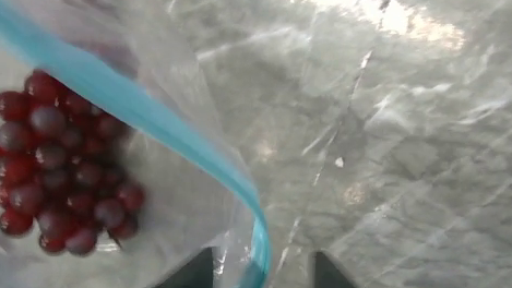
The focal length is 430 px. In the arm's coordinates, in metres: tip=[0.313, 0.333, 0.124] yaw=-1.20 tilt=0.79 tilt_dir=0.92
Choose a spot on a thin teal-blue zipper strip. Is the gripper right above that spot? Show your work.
Thin teal-blue zipper strip: pixel (135, 105)
Spot straight below the gripper: (360, 200)
Gap right in the picture ≈ -0.154 m
Gap up in the picture ≈ 0.053 m
Picture right, in the arm's axes = (cos(yaw), sin(yaw)) = (cos(-1.20), sin(-1.20)) = (0.362, -0.932)
Picture up, in the arm's axes = (-sin(yaw), cos(yaw)) = (0.932, 0.362)
Move = gap right × picture right + gap up × picture up = -0.154 × (0.362, -0.932) + 0.053 × (0.932, 0.362) = (-0.006, 0.163) m
Target = tip + move = (0.313, 0.333) + (-0.006, 0.163) = (0.307, 0.496) m
Length of the move = √((-0.006)² + 0.163²) = 0.163 m
Lined up (within 0.02 m)? 0.163 ≥ 0.02, so no
